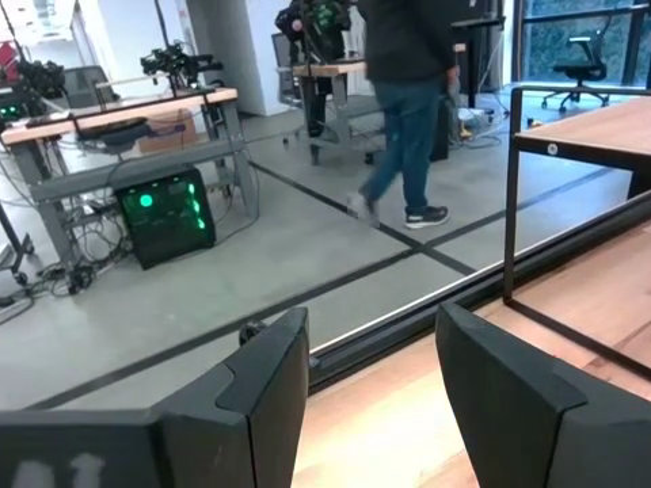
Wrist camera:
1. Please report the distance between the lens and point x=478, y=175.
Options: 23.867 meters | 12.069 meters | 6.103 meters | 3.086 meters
3.086 meters
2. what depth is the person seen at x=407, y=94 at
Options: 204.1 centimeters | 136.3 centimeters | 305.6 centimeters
204.1 centimeters
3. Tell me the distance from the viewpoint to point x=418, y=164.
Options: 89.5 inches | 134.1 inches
89.5 inches
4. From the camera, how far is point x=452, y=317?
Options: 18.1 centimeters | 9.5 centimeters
9.5 centimeters
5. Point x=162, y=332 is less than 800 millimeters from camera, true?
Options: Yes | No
No
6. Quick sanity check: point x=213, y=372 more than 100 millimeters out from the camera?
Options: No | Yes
No
